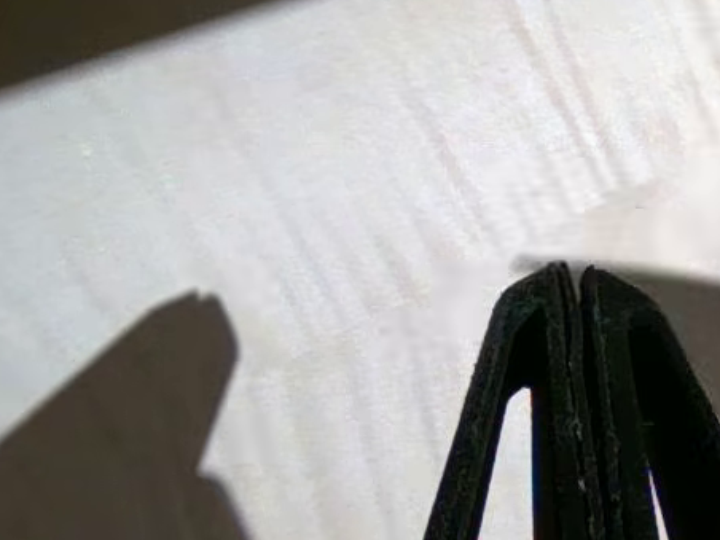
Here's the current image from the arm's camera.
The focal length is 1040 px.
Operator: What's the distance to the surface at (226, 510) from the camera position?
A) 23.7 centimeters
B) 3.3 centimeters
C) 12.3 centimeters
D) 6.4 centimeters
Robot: A
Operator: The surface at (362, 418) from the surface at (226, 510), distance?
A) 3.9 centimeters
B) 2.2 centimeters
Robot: A
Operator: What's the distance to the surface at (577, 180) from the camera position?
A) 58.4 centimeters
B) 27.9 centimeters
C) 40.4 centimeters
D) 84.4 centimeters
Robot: B
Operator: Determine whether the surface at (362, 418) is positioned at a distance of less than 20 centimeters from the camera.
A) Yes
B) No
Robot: B
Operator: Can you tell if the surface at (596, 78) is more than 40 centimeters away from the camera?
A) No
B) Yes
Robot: A
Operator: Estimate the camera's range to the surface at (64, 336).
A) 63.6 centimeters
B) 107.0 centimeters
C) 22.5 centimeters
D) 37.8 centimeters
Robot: C
